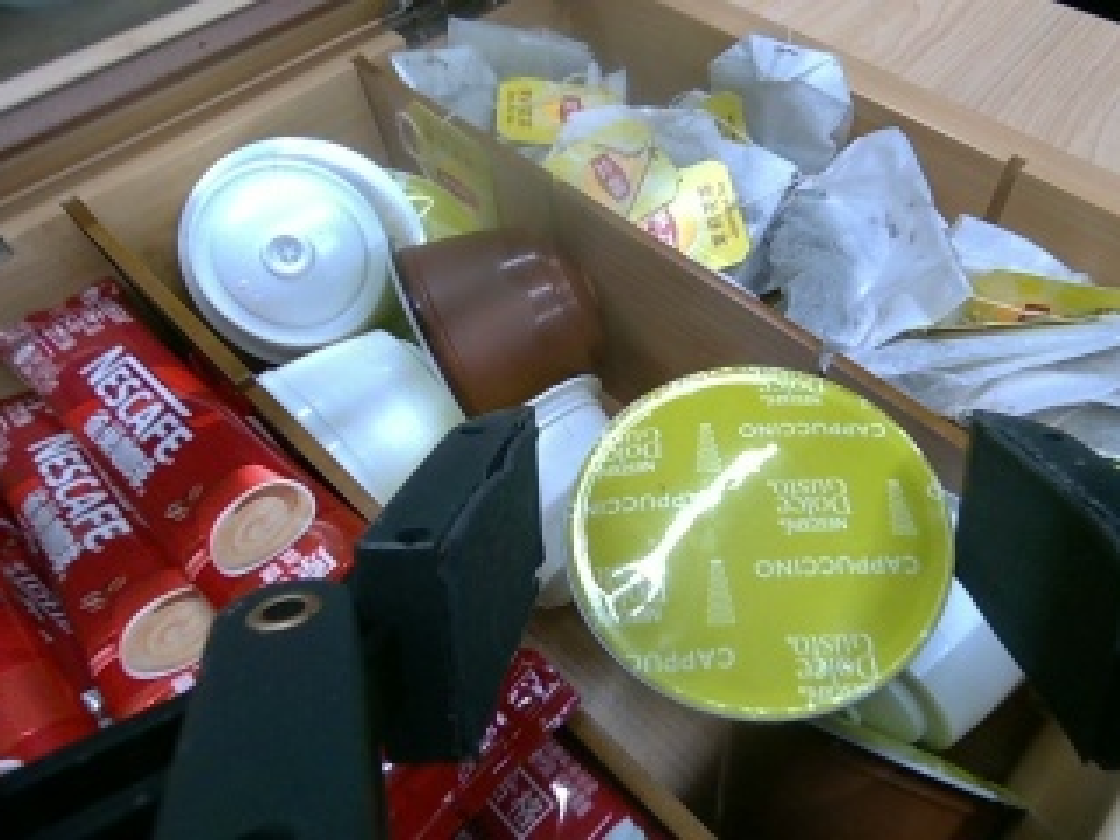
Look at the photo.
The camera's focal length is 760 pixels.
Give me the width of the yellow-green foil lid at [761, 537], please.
4.6 centimetres

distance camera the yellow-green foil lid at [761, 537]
9.1 centimetres

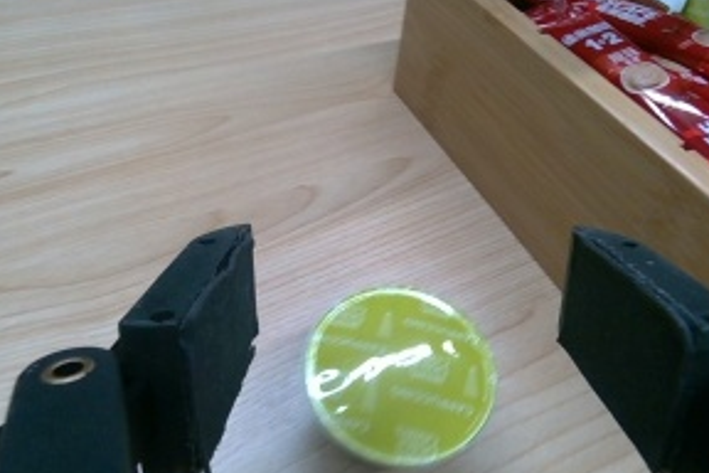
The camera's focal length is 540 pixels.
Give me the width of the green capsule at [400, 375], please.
5.1 centimetres

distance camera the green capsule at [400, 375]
14.3 centimetres

